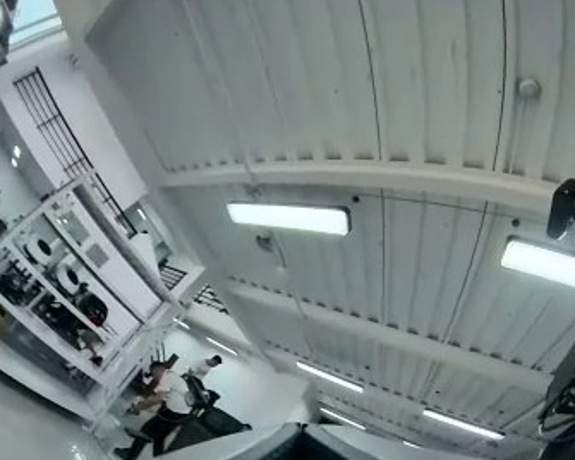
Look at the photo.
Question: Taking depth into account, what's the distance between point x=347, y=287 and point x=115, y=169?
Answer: 27.2 ft

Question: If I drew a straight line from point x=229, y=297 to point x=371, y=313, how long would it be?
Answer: 8.4 ft

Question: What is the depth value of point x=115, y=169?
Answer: 25.2 ft

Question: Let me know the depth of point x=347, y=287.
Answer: 9.2 ft

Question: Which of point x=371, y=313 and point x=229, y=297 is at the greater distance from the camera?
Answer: point x=229, y=297

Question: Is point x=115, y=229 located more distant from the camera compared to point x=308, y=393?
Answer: no

